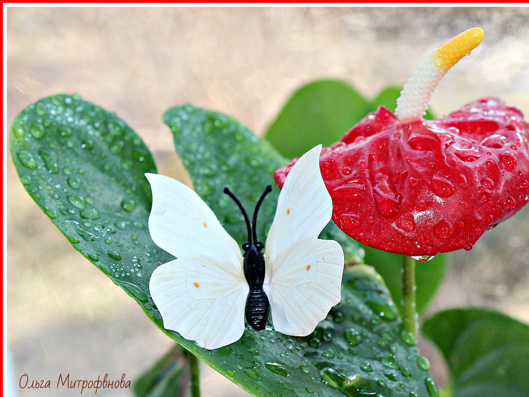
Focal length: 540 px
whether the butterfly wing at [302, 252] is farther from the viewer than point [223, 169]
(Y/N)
N
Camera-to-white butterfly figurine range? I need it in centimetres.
16.1 cm from the camera.
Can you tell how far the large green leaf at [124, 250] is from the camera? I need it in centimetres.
17.0 cm from the camera.
